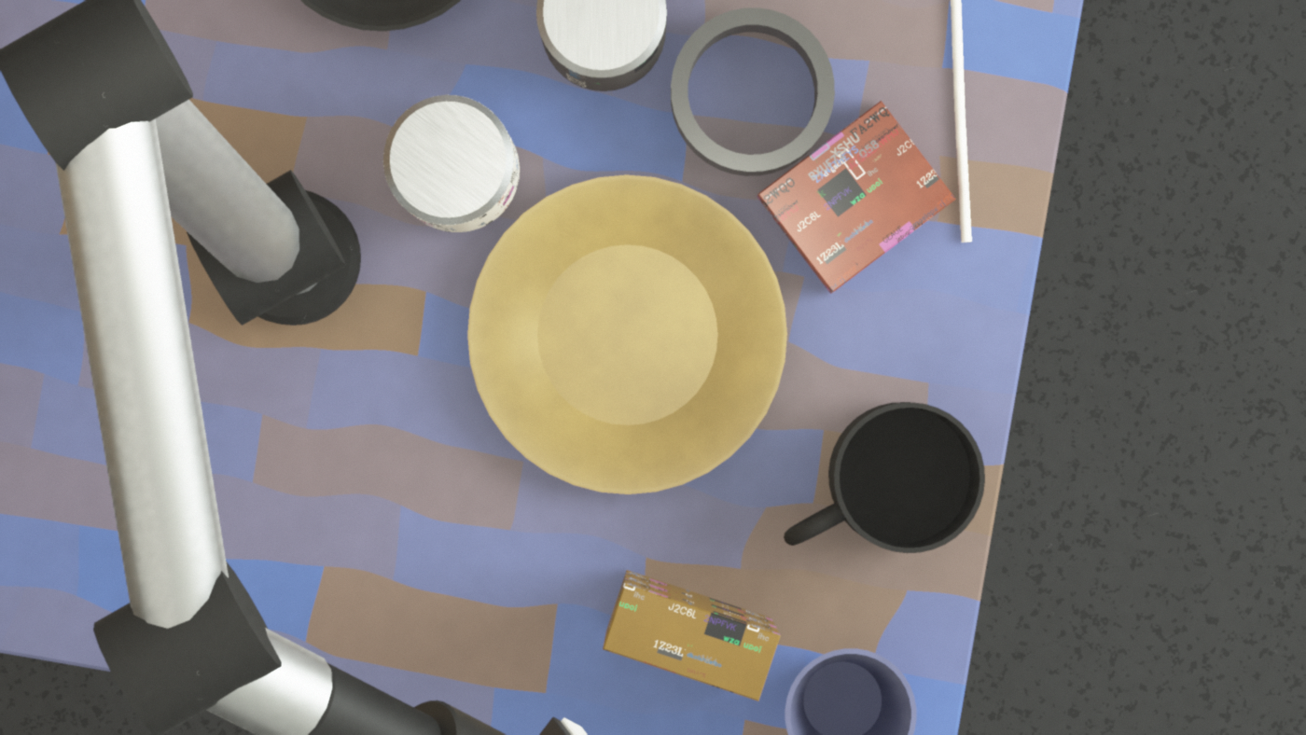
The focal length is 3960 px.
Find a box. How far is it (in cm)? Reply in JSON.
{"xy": [855, 197], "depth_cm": 233.0}
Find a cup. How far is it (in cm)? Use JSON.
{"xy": [851, 697], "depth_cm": 235.2}
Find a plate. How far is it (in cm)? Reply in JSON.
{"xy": [627, 334], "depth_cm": 235.3}
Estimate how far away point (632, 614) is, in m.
2.181
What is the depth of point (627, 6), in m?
2.248
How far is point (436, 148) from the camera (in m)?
2.248
